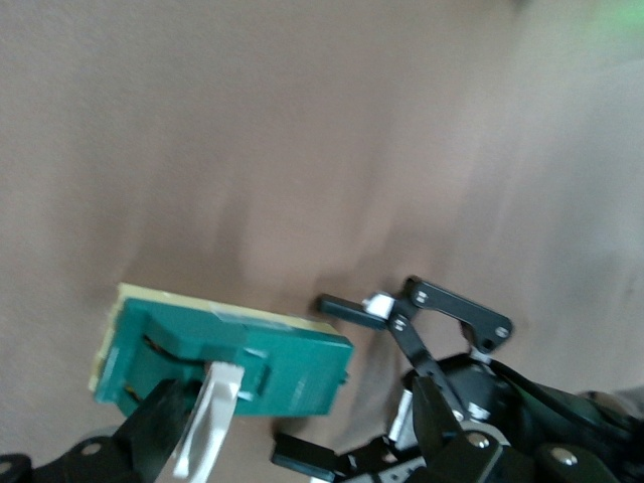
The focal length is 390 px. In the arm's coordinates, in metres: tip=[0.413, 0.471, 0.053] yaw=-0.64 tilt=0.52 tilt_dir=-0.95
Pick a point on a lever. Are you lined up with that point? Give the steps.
Lever: at (207, 424)
Going straight down, the gripper lands at: (276, 357)
Offset right in the picture ~ -0.040 m
Offset up in the picture ~ 0.005 m, ignoring height (the point only appears below the landing spot because of the viewpoint)
Picture right, in the arm's axes = (cos(yaw), sin(yaw)) = (cos(-0.64), sin(-0.64)) = (0.802, -0.597)
Picture up, in the arm's axes = (-sin(yaw), cos(yaw)) = (0.597, 0.802)
Move = offset right * picture right + offset up * picture up = -0.040 * (0.802, -0.597) + 0.005 * (0.597, 0.802) = (-0.029, 0.028) m
Target = tip + move = (0.413, 0.471) + (-0.029, 0.028) = (0.384, 0.499) m
Length of the move = sqrt((-0.029)**2 + 0.028**2) = 0.040 m
Lined up (within 0.02 m)? 0.040 >= 0.02, so no
